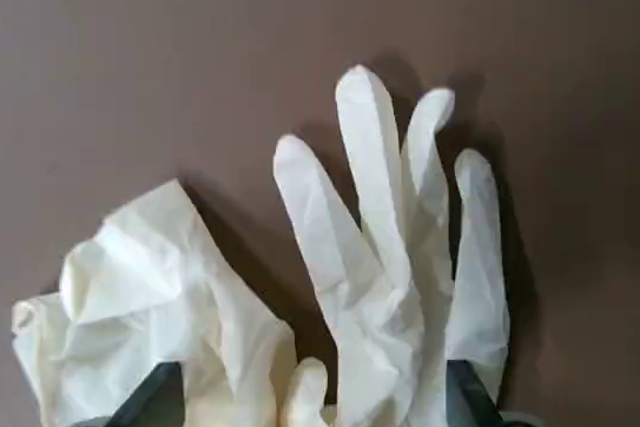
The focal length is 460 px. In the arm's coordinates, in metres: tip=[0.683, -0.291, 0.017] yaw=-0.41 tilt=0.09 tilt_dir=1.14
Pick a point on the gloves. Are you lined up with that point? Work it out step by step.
Gloves: at (354, 323)
Going straight down, the gripper lands at: (318, 366)
Gap right in the picture ≈ 0.012 m
Gap up in the picture ≈ 0.017 m
Picture right, in the arm's axes = (cos(yaw), sin(yaw)) = (cos(-0.41), sin(-0.41)) = (0.917, -0.399)
Picture up, in the arm's axes = (-sin(yaw), cos(yaw)) = (0.399, 0.917)
Move = gap right × picture right + gap up × picture up = 0.012 × (0.917, -0.399) + 0.017 × (0.399, 0.917) = (0.018, 0.011) m
New position = tip + move = (0.683, -0.291) + (0.018, 0.011) = (0.701, -0.280) m
Distance to move = √(0.018² + 0.011²) = 0.021 m
Lined up (within 0.02 m)? 0.021 ≥ 0.02, so no
